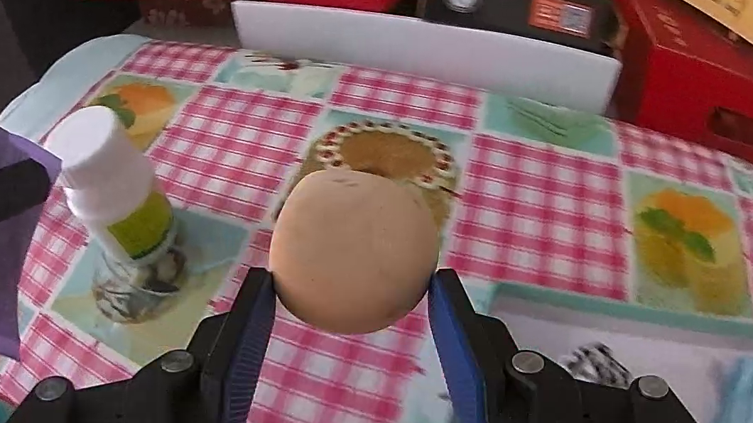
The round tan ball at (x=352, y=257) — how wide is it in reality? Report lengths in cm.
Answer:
4.5
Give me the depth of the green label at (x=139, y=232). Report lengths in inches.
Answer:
9.6
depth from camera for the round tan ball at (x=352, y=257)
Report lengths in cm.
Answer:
11.6
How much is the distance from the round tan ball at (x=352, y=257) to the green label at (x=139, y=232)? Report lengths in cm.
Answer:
18.1
